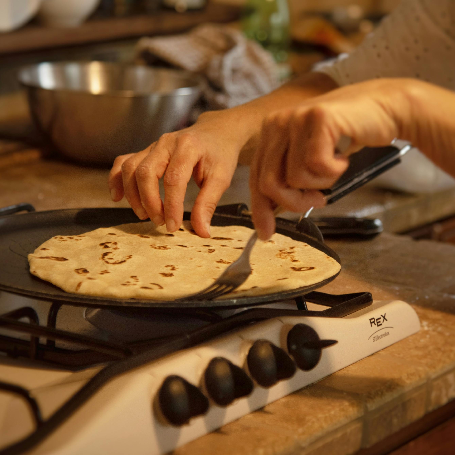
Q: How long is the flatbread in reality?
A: 0.28 meters
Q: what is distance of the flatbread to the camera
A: 0.93 meters
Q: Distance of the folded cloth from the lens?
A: 1.45 meters
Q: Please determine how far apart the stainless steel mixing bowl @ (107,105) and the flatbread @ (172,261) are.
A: 0.40 meters
